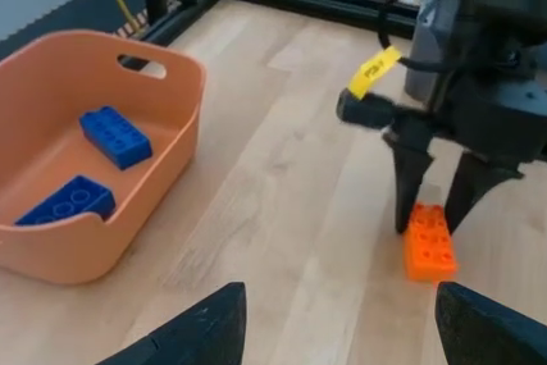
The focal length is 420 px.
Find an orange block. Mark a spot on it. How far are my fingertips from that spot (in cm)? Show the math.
Where the fingertips would meet: pixel (341, 307), depth: about 11.0 cm
Orange block: pixel (429, 250), depth: about 31.3 cm
Ahead = object depth - fingertip depth = 31.3 - 11.0 = 20.3 cm
Right of the fingertips: about 8.5 cm
Down from the fingertips: about -0.7 cm
Total distance = sqrt(ahead^2 + right^2 + down^2) = sqrt(20.3^2 + 8.5^2 + (-0.7)^2) = 22.0 cm
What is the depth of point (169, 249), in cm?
31.4
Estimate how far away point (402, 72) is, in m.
0.509
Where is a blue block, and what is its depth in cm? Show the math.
Location: (124, 145)
Opposite edges: (102, 152), (128, 122)
Apparent size = sqrt((128 - 102)^2 + (152 - 122)^2) = 40 px
Physical size: about 3.5 cm
Depth = focal length * physical size / apparent size = 420 * 3.5 / 40 = 36.8 cm
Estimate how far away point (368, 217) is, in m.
0.354
